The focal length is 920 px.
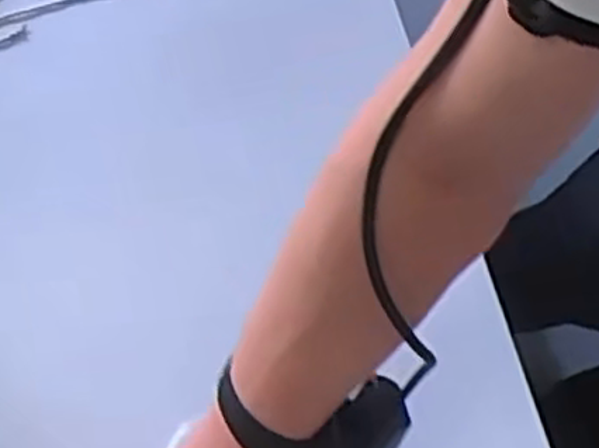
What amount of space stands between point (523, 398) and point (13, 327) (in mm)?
340

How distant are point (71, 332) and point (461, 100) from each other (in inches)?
16.73

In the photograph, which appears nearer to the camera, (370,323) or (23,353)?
(370,323)

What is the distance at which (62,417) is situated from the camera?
63.0 centimetres

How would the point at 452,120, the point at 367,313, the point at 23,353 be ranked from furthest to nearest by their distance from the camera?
the point at 23,353 → the point at 367,313 → the point at 452,120

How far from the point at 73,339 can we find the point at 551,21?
0.467 meters

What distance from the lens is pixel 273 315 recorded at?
0.403 metres

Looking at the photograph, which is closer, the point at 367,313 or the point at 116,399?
the point at 367,313

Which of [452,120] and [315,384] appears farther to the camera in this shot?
[315,384]

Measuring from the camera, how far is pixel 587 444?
1207 mm

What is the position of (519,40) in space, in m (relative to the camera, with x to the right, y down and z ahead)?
(0.064, -0.054, 0.275)

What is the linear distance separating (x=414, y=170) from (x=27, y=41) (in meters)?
0.416

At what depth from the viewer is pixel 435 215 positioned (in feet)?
1.130

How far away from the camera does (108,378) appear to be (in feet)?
2.135

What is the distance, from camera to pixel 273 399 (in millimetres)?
433

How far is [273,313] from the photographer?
1.322ft

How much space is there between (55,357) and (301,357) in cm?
29.0

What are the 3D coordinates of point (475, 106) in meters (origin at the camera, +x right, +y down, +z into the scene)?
(0.056, -0.038, 0.300)

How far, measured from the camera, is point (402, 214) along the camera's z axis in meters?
0.342

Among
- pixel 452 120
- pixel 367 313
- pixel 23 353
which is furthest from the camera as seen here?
pixel 23 353

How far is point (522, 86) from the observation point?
28.9 centimetres

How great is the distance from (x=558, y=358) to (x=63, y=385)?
0.742 m

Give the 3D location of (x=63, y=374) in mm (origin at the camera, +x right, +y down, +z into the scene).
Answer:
(-165, 105, 640)
